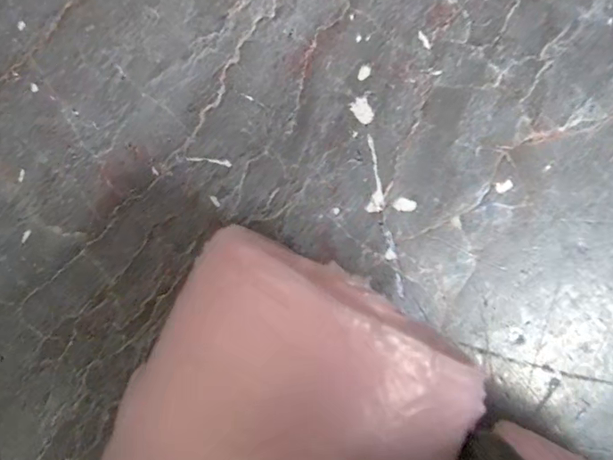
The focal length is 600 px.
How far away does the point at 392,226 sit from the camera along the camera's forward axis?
130 mm

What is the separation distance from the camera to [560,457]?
0.404ft

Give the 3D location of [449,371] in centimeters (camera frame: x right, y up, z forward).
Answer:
(1.9, -1.8, 9.1)

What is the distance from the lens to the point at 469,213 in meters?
0.13

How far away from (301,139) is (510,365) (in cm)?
6.2

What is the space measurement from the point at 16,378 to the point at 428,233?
9.0 cm

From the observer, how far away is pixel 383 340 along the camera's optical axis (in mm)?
89

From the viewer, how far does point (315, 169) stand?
0.13 metres

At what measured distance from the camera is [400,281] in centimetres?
13.1

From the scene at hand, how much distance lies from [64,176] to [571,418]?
11.6cm

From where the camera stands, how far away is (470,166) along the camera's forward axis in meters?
0.13

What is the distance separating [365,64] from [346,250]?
1.44 inches

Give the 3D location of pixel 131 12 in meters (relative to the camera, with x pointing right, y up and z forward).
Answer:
(-0.037, 0.043, 0.118)

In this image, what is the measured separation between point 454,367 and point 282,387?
25 mm

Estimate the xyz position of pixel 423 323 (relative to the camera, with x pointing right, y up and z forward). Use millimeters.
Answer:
(23, -17, 133)

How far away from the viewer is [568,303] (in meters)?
0.14

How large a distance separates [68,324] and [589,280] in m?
0.11

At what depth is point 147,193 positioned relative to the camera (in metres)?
0.12
